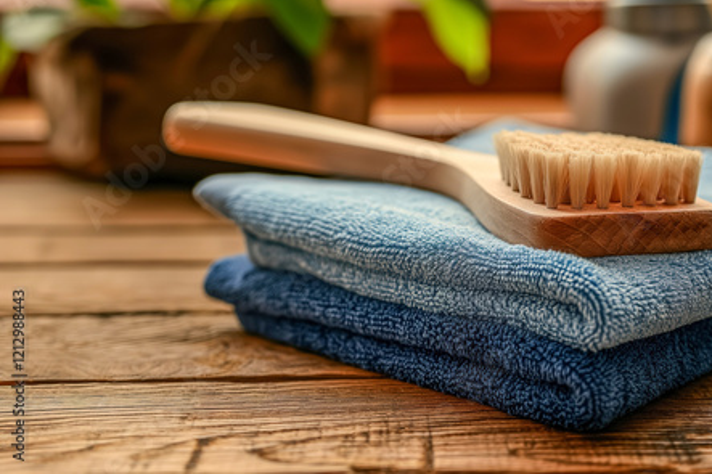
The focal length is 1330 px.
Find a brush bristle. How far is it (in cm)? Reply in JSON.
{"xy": [597, 169], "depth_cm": 46.8}
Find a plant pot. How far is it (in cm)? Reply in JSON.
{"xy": [195, 68], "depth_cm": 79.2}
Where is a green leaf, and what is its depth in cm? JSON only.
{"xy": [457, 26], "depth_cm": 80.0}
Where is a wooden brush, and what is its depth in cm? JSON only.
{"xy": [510, 203], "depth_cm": 48.2}
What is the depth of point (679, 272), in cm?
46.4
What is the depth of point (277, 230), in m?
0.521
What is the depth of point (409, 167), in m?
0.563
